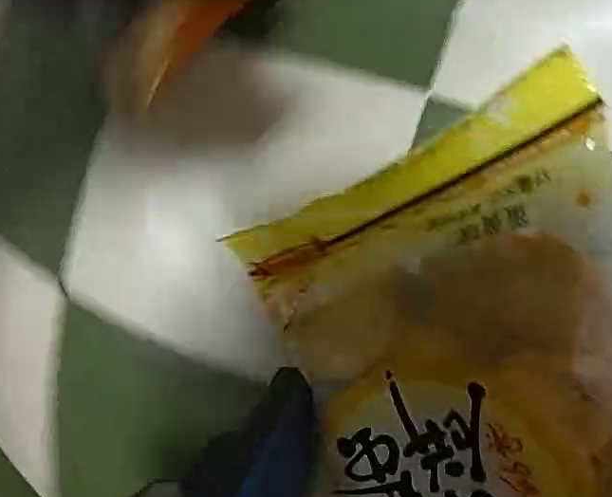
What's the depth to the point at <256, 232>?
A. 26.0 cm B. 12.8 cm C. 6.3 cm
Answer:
B.
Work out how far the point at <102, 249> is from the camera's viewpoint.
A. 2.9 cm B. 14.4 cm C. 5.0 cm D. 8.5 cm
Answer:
B.
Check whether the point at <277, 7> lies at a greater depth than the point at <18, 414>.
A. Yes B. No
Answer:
B.
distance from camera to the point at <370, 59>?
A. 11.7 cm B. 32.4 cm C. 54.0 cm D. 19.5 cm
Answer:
A.
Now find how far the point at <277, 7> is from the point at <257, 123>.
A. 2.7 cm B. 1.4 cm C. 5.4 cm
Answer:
A.
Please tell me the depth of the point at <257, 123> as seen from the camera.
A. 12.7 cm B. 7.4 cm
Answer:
A.
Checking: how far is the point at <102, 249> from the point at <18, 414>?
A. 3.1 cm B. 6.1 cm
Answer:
B.
